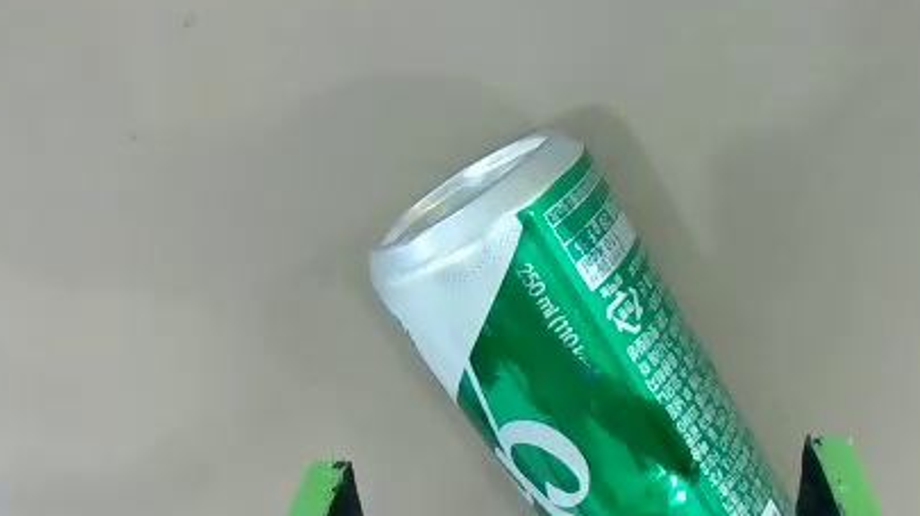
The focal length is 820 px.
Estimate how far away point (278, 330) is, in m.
0.225
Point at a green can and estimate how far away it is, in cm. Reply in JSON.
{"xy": [598, 408], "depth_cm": 15.7}
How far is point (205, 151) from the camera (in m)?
0.211
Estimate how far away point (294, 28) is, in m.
0.196
